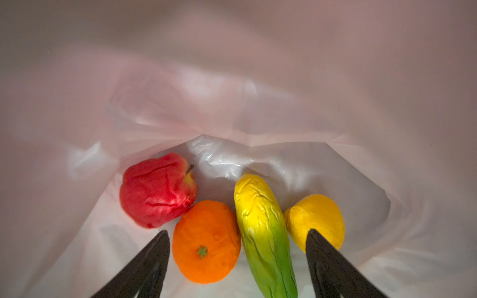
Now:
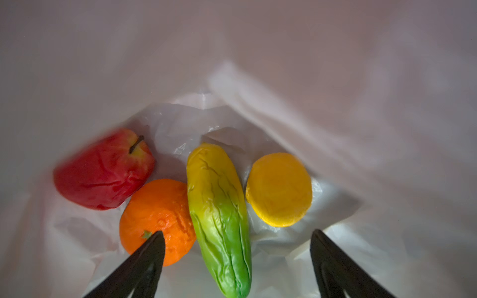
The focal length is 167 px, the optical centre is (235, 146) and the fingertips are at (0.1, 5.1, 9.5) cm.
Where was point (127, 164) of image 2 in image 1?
[187, 189]
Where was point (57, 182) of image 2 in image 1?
[125, 196]
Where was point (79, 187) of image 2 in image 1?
[145, 204]
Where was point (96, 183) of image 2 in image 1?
[160, 203]
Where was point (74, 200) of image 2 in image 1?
[134, 216]
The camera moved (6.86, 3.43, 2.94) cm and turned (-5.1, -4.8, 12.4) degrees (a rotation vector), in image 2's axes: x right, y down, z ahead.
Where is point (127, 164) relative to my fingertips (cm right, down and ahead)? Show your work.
Match in image 1: (187, 189)
Lens distortion: small
With the camera's turn undone = (187, 189) rotated by (5.1, 4.8, -12.4) degrees = (211, 180)
Parallax in x = 211 - 127 = 84 px
Pixels from centre = 211 - 235 = -24 px
Depth = (focal length · move right - pixels from centre · move ahead) / parallax = (167 · 6.86 - (-24) · 2.94) / 84 = (1145.62 - (-70.56)) / 84 = 1216.18 / 84 = 14.5 cm
Right of the camera ≈ -9.4 cm
Down from the camera ≈ 1.4 cm
Offset = (right, down, depth) - fingertips = (-9.4, 1.4, 14.5) - (0.1, 5.1, 9.5) = (-9.5, -3.7, 5.0) cm
Would closing now pinch that exact spot? no
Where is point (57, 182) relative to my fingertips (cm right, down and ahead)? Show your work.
Match in image 1: (125, 196)
Lens distortion: small
With the camera's turn undone = (125, 196) rotated by (5.1, 4.8, -12.4) degrees = (157, 198)
Parallax in x = 157 - 57 = 100 px
Pixels from centre = 157 - 235 = -78 px
Depth = (focal length · move right - pixels from centre · move ahead) / parallax = (167 · 6.86 - (-78) · 2.94) / 100 = (1145.62 - (-229.32)) / 100 = 1374.94 / 100 = 13.7 cm
Right of the camera ≈ -14.7 cm
Down from the camera ≈ 2.7 cm
Offset = (right, down, depth) - fingertips = (-14.7, 2.7, 13.7) - (0.1, 5.1, 9.5) = (-14.8, -2.4, 4.2) cm
Would closing now pinch that exact spot? no
